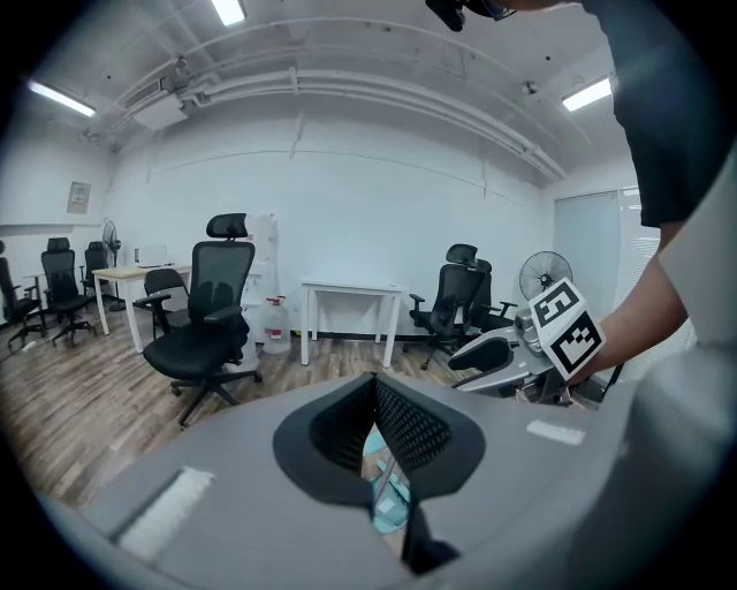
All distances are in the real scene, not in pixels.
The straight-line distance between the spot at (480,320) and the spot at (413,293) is 3 feet.
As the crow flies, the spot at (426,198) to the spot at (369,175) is 2 feet.
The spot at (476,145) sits 6 feet from the camera.
